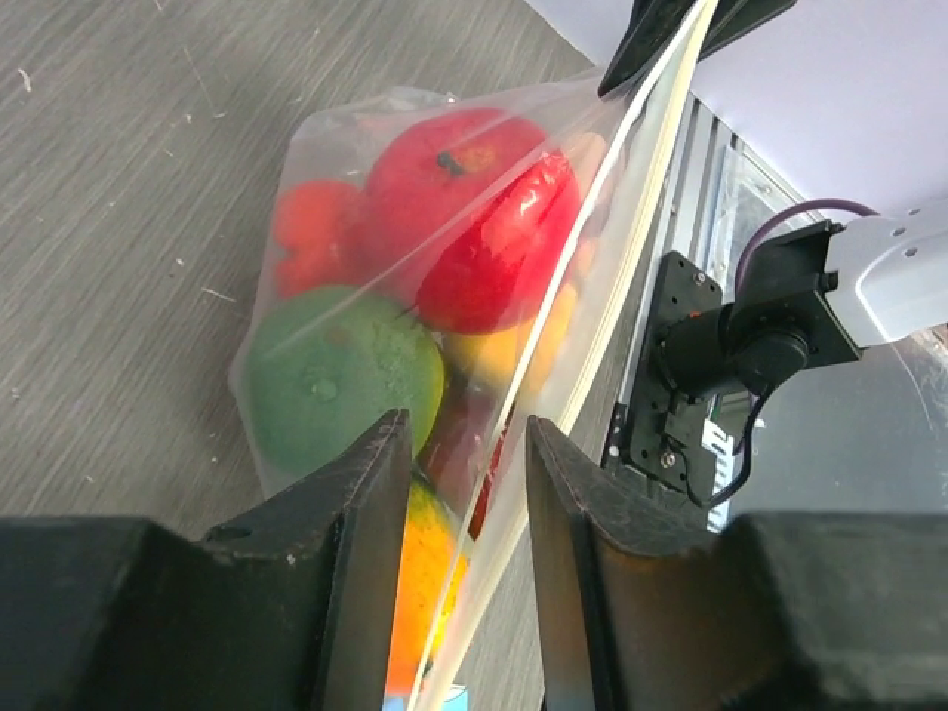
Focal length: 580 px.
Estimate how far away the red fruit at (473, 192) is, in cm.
18.9
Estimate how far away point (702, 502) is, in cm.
42.8
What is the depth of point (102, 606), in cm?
3.1
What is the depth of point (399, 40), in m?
0.416
